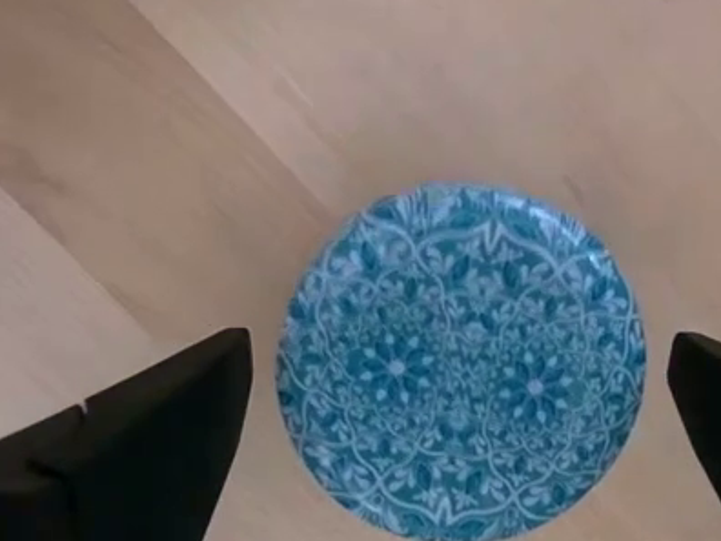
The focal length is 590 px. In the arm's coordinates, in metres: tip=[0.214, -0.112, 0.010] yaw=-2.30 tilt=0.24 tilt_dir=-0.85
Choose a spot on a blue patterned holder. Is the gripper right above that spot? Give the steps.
Blue patterned holder: pixel (459, 361)
Going straight down, the gripper lands at: (470, 361)
Offset right in the image ~ -0.003 m
Offset up in the image ~ 0.004 m
Image right, in the arm's axes = (cos(yaw), sin(yaw)) = (cos(-2.30), sin(-2.30)) = (-0.666, -0.746)
Image up, in the arm's axes = (-sin(yaw), cos(yaw)) = (0.746, -0.666)
Move = offset right * image right + offset up * image up = -0.003 * (-0.666, -0.746) + 0.004 * (0.746, -0.666) = (0.005, 0.000) m
Target = tip + move = (0.214, -0.112) + (0.005, 0.000) = (0.219, -0.112) m
Length of the move = sqrt(0.005**2 + 0.000**2) = 0.005 m
Lined up (within 0.02 m)? 0.005 < 0.02, so yes
